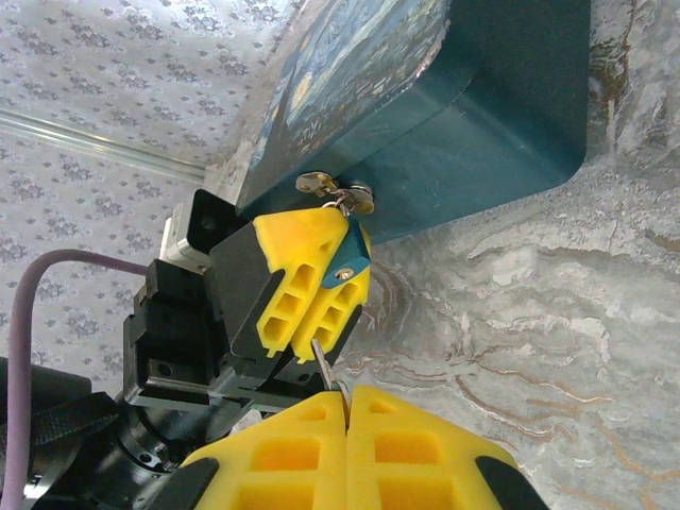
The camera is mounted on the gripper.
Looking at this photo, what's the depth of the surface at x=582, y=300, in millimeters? I'd say 160 millimeters.
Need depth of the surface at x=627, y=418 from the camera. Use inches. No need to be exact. That's 6 inches.
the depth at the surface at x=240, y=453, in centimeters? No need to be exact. Its depth is about 7 centimeters.
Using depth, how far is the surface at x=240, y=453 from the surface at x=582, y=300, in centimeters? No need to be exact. About 15 centimeters apart.
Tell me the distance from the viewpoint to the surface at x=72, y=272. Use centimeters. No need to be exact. 74 centimeters from the camera.
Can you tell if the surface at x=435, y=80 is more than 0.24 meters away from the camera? No
